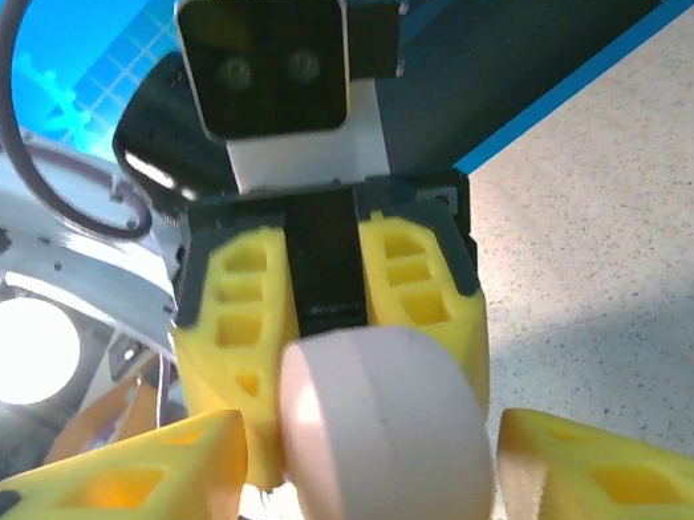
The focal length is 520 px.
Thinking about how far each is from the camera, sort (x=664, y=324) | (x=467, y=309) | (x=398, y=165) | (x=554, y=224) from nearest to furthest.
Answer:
(x=467, y=309) → (x=664, y=324) → (x=554, y=224) → (x=398, y=165)

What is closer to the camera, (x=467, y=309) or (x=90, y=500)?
(x=90, y=500)

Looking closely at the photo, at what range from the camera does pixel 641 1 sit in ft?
2.037

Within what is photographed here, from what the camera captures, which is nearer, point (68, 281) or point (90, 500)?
point (90, 500)

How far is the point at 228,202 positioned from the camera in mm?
158

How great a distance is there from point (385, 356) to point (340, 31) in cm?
8.9

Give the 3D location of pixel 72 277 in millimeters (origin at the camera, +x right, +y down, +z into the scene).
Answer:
(-201, 13, 387)

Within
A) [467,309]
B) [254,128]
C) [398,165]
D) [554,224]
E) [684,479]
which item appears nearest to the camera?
[684,479]

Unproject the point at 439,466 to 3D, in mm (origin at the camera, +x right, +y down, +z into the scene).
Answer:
(13, 29, 73)

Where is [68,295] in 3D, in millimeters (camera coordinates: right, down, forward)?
(-204, 26, 385)

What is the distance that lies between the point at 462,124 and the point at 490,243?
0.224 metres

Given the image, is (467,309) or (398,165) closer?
(467,309)

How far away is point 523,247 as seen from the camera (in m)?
0.511

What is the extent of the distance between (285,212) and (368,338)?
0.086m

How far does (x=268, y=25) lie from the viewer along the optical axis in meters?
0.128

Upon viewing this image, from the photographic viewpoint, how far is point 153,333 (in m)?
0.408

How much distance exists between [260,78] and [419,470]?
0.108 metres

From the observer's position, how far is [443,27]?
2.050 ft

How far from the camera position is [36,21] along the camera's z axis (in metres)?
0.595

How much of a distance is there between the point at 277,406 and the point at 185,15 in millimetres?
95

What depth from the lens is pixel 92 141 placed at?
682 mm

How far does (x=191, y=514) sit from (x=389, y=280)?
0.231 feet

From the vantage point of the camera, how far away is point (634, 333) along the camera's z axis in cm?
37.1
